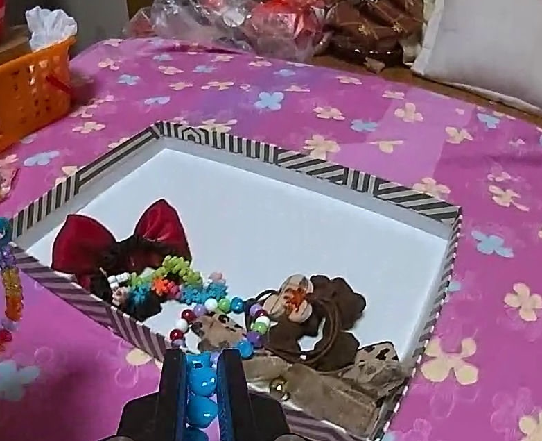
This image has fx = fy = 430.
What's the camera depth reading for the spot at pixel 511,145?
Its depth is about 19.3 in.
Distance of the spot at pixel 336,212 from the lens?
Estimated at 15.1 in.
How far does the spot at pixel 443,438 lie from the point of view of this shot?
It's about 8.6 in away.
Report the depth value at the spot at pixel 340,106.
The camera is 23.4 in from the spot at pixel 340,106.
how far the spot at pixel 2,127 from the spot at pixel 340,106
Roughly 18.6 in.
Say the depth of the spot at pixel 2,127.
The depth is 19.1 in.
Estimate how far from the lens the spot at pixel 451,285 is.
The spot at pixel 451,285 sits about 12.7 in away.
